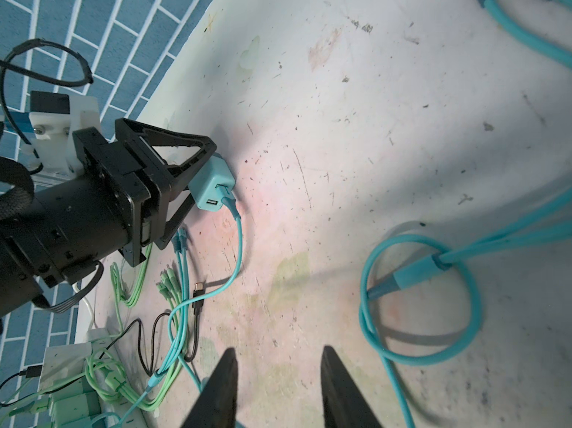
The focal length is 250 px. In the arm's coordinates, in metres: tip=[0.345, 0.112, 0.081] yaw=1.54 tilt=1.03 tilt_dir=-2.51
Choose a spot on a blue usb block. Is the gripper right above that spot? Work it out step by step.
Blue usb block: pixel (213, 176)
Going straight down, the gripper lands at: (358, 337)
Error right in the picture ≈ -0.114 m
Error up in the picture ≈ 0.118 m
Picture right, in the arm's axes = (cos(yaw), sin(yaw)) = (cos(1.54), sin(1.54)) = (0.031, 1.000)
Picture up, in the arm's axes = (-sin(yaw), cos(yaw)) = (-1.000, 0.031)
Move = error right * picture right + error up * picture up = -0.114 * (0.031, 1.000) + 0.118 * (-1.000, 0.031) = (-0.122, -0.110) m
Goal = tip + move = (0.345, 0.112) + (-0.122, -0.110) = (0.223, 0.002) m
Distance to move = sqrt((-0.122)^2 + (-0.110)^2) = 0.164 m
Lined up (within 0.02 m)? 0.164 >= 0.02, so no
